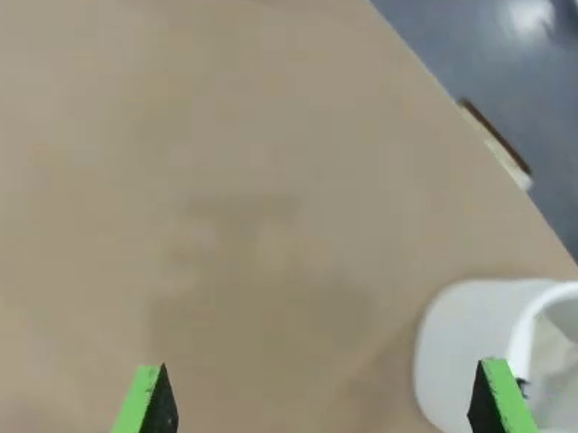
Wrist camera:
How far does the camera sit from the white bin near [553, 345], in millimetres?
368 millimetres
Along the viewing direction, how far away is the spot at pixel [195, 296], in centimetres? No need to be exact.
39 centimetres
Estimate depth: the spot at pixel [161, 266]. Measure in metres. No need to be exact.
0.39 metres
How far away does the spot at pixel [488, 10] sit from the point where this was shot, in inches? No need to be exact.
57 inches
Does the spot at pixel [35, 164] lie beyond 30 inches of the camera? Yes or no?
No
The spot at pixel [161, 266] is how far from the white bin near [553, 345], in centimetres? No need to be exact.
30 centimetres
